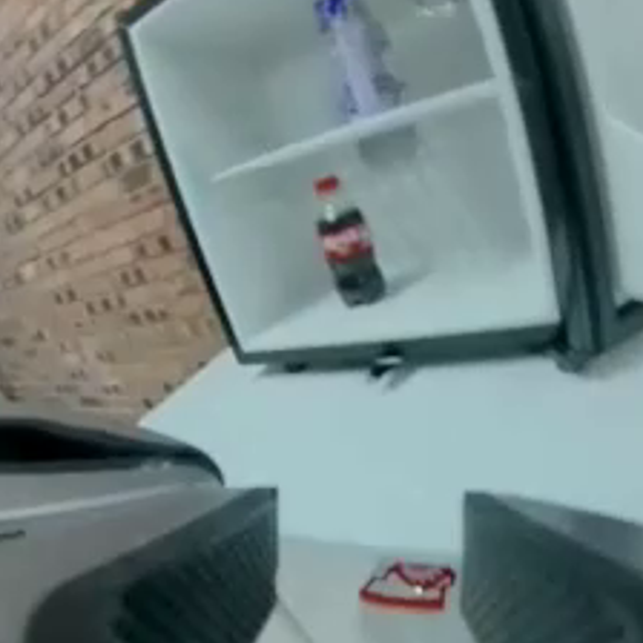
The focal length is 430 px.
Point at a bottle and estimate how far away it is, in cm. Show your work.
Position in the image: (348, 256)
Edges: (325, 176), (365, 302)
Apparent span = sqrt((365 - 325)**2 + (302 - 176)**2) = 132 px
True span ~ 15.9 cm
Depth = focal length * true span / apparent span = 430 * 15.9 / 132 = 51.8 cm
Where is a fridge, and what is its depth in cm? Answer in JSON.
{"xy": [584, 139], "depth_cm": 28.1}
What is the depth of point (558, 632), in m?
0.063
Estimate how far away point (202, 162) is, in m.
0.508
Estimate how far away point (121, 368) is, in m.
1.381
